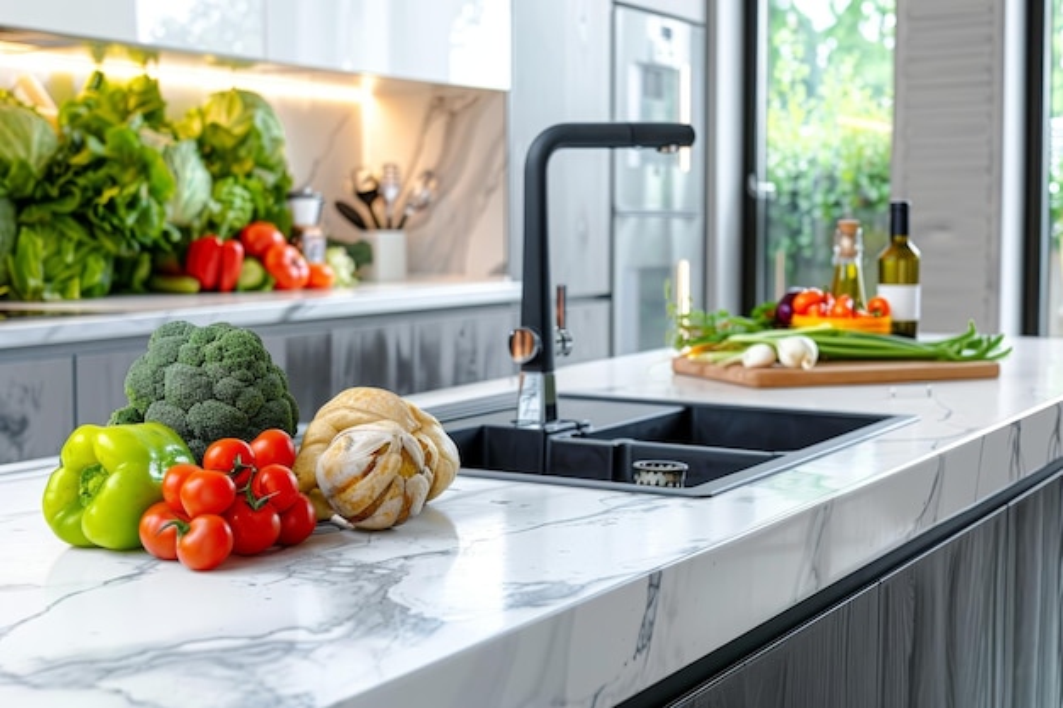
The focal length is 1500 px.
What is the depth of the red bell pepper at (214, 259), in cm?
410.5
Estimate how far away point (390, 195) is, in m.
4.88
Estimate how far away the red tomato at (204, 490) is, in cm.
111.7
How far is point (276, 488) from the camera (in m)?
1.18
